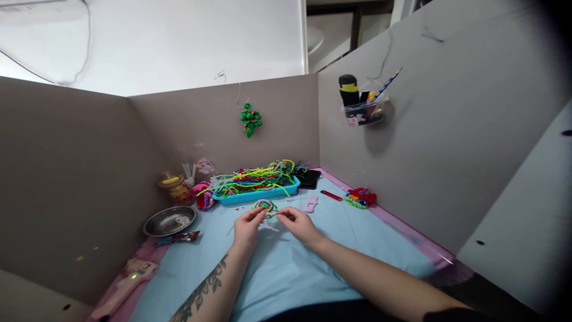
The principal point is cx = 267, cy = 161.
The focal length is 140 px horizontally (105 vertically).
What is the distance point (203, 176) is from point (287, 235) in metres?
0.541

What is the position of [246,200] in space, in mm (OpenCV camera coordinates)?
(-86, 210, 569)

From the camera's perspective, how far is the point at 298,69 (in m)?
1.799

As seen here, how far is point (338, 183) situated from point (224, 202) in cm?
51.3

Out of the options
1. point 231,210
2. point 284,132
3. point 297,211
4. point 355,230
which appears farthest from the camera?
point 284,132

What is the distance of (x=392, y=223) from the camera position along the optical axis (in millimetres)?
404

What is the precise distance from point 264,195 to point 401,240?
16.46 inches

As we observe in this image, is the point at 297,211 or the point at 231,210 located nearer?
the point at 297,211

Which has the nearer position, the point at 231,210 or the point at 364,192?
the point at 364,192

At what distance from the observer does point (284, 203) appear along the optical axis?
0.546m

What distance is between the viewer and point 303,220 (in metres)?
0.339

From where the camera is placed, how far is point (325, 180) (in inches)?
26.87

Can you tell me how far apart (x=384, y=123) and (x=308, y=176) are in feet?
1.444

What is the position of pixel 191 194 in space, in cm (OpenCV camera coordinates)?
(-33.7, 19.9, 62.0)

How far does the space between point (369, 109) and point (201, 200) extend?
0.714 m

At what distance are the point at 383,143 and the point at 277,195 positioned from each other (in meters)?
0.423

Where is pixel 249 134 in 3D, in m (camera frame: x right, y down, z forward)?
(-0.080, -0.157, 0.623)

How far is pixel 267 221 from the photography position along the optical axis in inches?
19.08

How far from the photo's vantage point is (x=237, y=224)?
0.365 m

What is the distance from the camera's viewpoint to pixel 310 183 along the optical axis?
665mm

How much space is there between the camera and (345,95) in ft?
1.099

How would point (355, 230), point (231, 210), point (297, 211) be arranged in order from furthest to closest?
point (231, 210), point (355, 230), point (297, 211)
